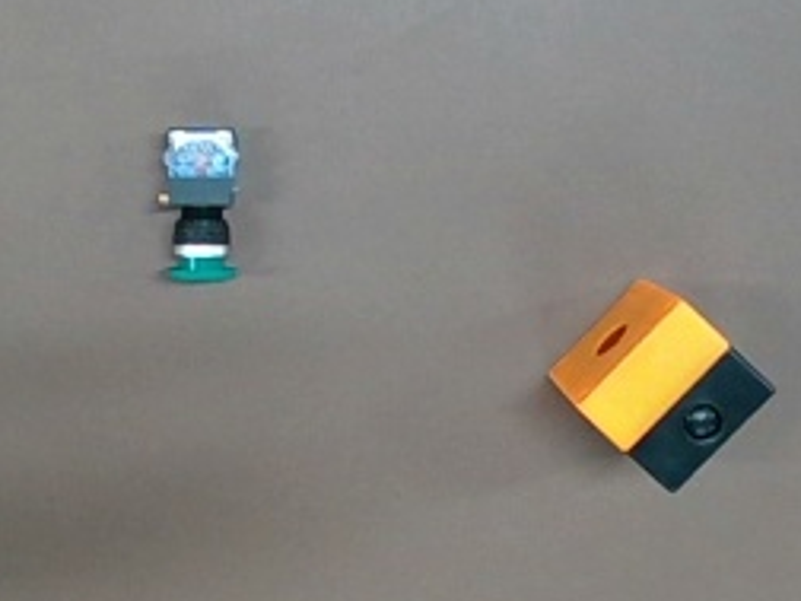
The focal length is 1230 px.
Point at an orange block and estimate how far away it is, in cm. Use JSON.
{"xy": [650, 345], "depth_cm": 57.9}
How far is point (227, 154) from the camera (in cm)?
61.9
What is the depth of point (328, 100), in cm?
64.1
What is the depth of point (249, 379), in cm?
66.3
